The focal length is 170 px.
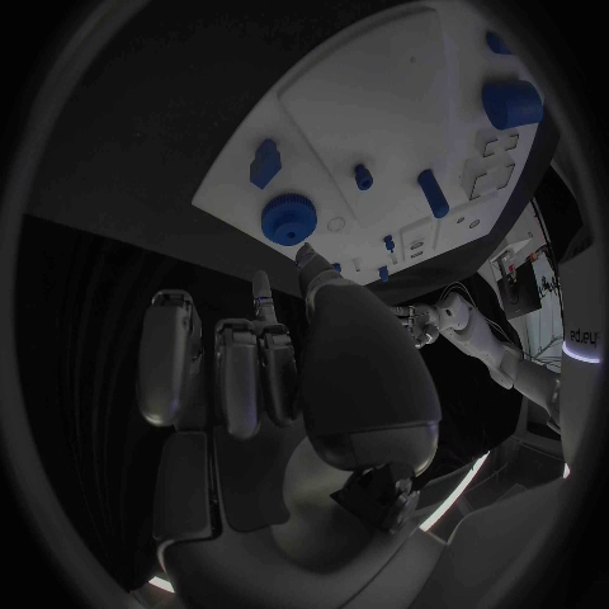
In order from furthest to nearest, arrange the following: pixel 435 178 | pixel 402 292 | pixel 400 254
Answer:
pixel 402 292, pixel 400 254, pixel 435 178

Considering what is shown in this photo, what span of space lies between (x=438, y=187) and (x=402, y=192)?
40 millimetres

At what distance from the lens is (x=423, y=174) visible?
0.399 ft

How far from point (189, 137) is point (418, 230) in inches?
11.60

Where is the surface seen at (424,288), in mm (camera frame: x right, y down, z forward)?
(476, -47, 550)

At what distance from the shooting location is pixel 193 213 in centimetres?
15.2

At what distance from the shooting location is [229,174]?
12.3 cm

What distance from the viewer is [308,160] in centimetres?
12.4

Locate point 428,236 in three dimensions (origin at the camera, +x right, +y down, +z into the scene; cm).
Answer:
(21.8, -9.1, 23.3)

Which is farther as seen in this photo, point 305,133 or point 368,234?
point 368,234

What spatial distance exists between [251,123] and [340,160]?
2.81 inches

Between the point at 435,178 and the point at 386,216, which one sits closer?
the point at 435,178

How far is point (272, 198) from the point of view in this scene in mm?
155

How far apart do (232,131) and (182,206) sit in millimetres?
84

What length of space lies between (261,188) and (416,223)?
0.739 ft

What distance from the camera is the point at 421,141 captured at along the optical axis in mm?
96

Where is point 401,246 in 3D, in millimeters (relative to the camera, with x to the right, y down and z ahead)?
(184, -83, 270)

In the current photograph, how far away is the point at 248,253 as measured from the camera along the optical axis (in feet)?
0.770

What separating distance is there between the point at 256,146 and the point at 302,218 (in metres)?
0.074

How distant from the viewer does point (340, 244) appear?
245 millimetres

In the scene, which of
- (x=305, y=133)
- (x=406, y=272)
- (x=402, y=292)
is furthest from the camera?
(x=402, y=292)

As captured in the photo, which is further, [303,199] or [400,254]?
[400,254]

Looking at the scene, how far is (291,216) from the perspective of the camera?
0.530 feet
